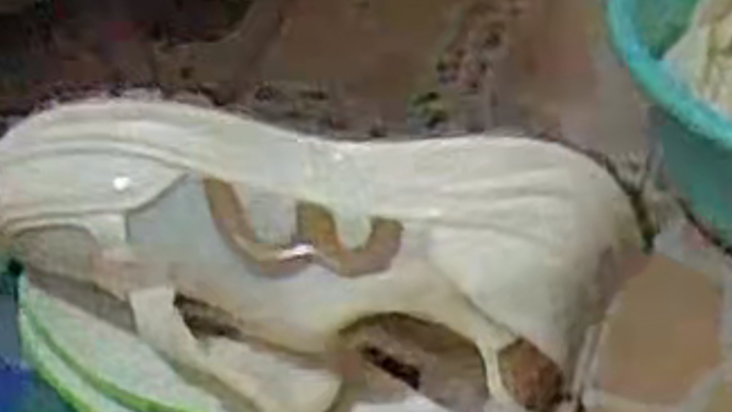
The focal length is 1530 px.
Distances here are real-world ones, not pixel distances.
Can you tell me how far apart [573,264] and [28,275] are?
0.223 m

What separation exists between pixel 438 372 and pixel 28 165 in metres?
0.179

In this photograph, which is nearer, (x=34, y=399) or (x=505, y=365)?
(x=505, y=365)

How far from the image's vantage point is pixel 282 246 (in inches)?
22.19

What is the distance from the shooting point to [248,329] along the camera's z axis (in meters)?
0.575

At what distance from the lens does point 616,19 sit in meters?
1.005

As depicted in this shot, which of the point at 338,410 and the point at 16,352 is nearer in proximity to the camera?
the point at 338,410

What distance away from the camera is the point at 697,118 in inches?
35.30

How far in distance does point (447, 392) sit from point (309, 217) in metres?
0.085

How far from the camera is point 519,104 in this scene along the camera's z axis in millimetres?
1118

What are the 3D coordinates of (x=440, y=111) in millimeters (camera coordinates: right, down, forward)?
(53, -67, 1105)

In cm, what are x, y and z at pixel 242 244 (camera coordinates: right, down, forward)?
(-4.6, 1.4, 56.6)

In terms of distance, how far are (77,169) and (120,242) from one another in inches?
1.39

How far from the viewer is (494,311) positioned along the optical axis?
547 millimetres

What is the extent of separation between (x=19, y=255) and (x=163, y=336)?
8.0 centimetres

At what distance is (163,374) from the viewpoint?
582mm

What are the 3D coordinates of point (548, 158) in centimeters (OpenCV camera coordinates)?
(6.6, -1.7, 56.3)

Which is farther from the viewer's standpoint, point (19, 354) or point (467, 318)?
point (19, 354)

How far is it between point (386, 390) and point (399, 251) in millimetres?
57

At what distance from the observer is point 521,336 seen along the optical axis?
0.545 meters

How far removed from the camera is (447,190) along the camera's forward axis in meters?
0.564
